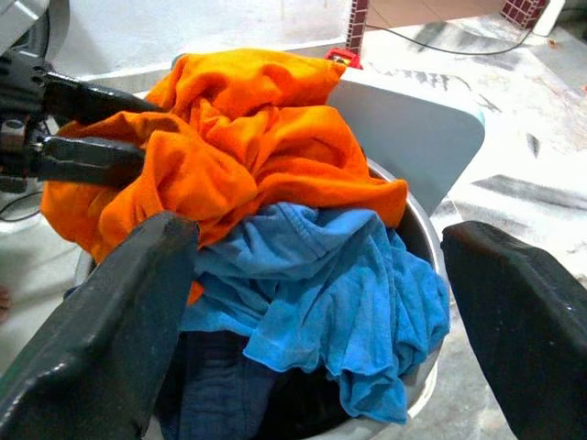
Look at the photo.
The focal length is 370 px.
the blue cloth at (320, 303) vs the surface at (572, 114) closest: The blue cloth at (320, 303)
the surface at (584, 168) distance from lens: 45in
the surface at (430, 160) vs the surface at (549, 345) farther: The surface at (430, 160)
